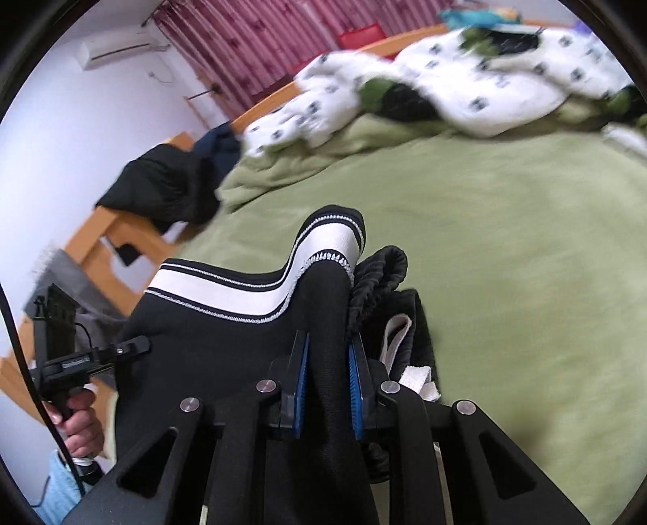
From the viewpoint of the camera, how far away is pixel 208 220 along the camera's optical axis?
912 millimetres

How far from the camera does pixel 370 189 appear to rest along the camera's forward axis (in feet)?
1.417

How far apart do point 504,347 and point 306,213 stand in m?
0.425

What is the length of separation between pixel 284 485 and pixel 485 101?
0.568m

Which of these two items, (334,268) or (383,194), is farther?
(383,194)

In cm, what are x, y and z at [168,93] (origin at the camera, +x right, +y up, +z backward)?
(-144.0, 164.6, -144.6)

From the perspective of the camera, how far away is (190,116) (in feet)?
5.429

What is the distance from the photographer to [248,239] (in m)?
0.567

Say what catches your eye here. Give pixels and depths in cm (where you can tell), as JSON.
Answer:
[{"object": "pants", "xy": [225, 355]}, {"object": "gathered waistband", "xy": [380, 275], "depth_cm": 14.5}]

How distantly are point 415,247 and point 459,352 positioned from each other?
0.478ft

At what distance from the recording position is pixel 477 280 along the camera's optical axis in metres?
0.224

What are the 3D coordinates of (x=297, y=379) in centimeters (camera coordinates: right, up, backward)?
(-1.1, -3.8, -8.5)

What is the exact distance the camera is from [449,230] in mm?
283

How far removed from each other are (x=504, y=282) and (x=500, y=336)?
60 millimetres

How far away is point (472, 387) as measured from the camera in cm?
16.7

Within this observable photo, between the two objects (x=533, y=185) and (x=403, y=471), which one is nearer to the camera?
(x=403, y=471)

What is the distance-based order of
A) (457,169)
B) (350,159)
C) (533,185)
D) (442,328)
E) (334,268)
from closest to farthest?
(334,268) → (442,328) → (533,185) → (457,169) → (350,159)

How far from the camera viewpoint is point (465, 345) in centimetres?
19.3
